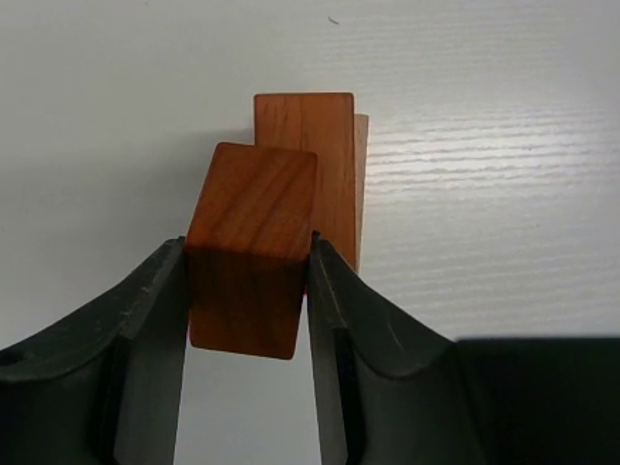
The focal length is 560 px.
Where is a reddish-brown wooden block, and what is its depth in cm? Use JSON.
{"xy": [249, 233], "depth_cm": 13.8}
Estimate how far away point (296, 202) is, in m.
0.145
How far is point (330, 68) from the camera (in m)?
0.266
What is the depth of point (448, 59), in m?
0.264
